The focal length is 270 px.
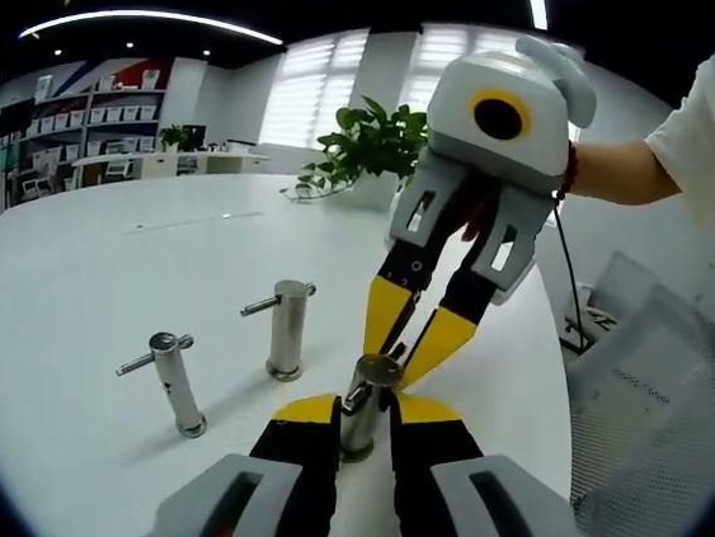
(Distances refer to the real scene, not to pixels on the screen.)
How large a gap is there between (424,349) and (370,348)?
1.03 inches

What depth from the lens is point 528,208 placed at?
120 mm

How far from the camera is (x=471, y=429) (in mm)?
148

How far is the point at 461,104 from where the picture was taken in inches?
3.86

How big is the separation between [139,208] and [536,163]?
1.996 feet

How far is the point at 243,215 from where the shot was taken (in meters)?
0.48

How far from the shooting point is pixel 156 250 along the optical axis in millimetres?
273

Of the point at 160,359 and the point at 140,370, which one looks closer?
the point at 160,359

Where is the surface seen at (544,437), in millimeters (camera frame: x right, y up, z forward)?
(145, -130, 139)

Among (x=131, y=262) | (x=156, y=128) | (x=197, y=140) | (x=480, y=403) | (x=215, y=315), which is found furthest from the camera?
(x=156, y=128)

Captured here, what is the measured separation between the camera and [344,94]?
279.5 centimetres

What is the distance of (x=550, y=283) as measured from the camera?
1.84 m

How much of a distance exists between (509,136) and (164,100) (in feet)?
18.20

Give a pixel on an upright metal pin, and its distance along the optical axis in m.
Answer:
[371, 377], 0.105 m

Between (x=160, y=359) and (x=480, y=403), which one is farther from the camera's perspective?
(x=480, y=403)

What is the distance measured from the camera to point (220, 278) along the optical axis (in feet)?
0.84

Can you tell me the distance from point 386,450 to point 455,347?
2.96 inches

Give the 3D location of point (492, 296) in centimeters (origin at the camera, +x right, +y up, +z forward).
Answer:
(6.3, -1.3, 11.3)
